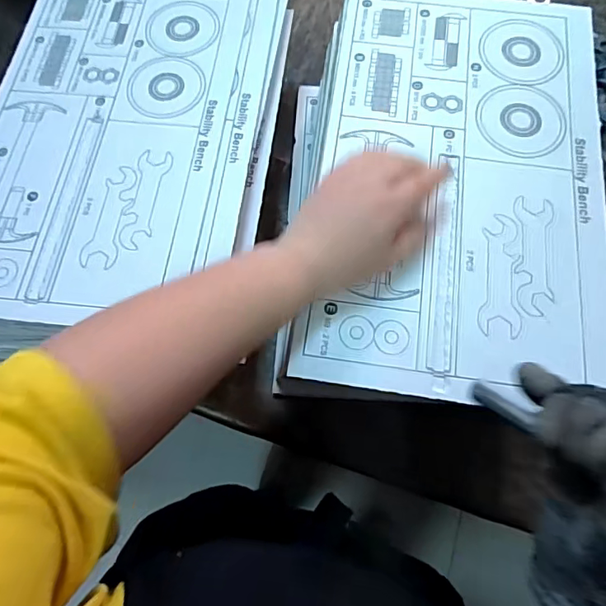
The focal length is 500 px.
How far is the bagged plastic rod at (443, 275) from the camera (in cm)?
37.1
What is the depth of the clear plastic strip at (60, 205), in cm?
42.9
